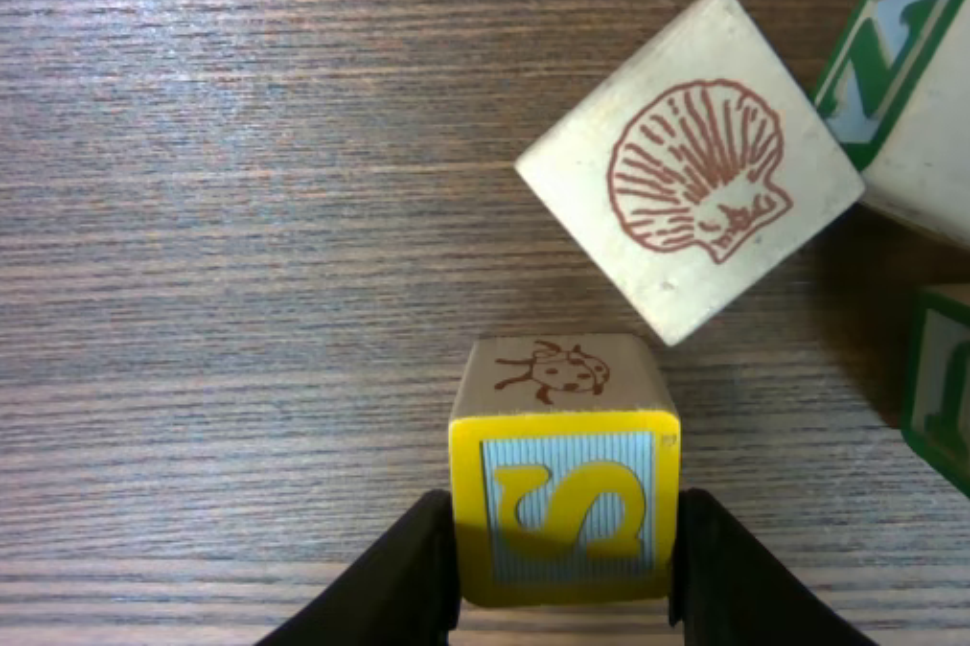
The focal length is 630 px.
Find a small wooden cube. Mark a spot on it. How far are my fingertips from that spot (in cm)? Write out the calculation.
Where the fingertips would meet: at (568, 522), depth ≈ 9.5 cm
Small wooden cube: at (564, 432), depth ≈ 8.2 cm
Forward = object depth − fingertip depth = 8.2 − 9.5 = -1.3 cm
Right of the fingertips ≈ 0.0 cm
Down from the fingertips ≈ -1.7 cm
Total distance = √(forward² + right² + down²) = √((-1.3)² + 0.0² + (-1.7)²) = 2.1 cm
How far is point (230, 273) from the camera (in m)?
0.10
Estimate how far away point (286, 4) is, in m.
0.09
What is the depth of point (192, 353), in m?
0.11
